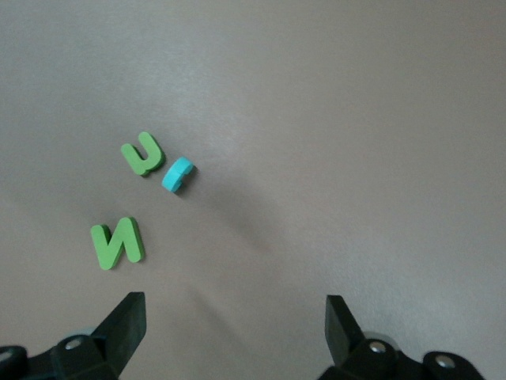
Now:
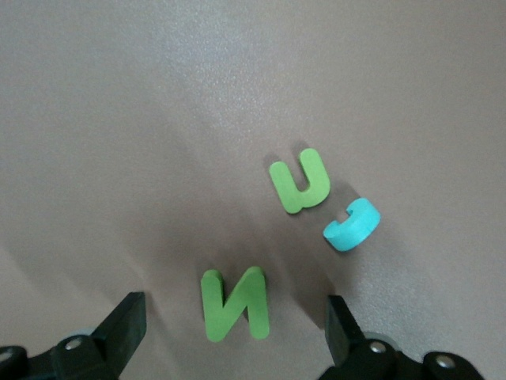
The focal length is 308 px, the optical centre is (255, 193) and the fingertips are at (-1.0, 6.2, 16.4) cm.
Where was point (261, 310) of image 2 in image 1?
[133, 243]
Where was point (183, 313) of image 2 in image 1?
[82, 251]
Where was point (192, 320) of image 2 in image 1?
[88, 255]
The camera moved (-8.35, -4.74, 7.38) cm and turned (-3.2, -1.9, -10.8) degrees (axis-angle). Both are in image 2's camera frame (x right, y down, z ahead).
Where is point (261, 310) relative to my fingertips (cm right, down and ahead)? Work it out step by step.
In image 1: (133, 243)
Lens distortion: small
With the camera's turn undone = (133, 243) rotated by (3.2, 1.9, 10.8) degrees = (140, 203)
Disparity in x = 140 − 261 = -121 px
Pixels from centre = 140 − 255 = -115 px
Depth = (focal length × move right − pixels from centre × move ahead) / disparity = (308 × (-8.35) − (-115) × 7.38) / (-121) = (-2571.8 − (-848.7)) / (-121) = -1723.1 / (-121) = 14.2 cm
Right of the camera = (x − centre x) × depth / focal length = (261 − 255) × 14.2 / 308 = 0.3 cm
Down from the camera = (y − centre y) × depth / focal length = (310 − 193) × 14.2 / 308 = 5.4 cm
From the fingertips = (right, down, depth) − fingertips = (0.3, 5.4, 14.2) − (-1.0, 6.2, 16.4) = (1.3, -0.8, -2.2) cm
Between the fingers? yes
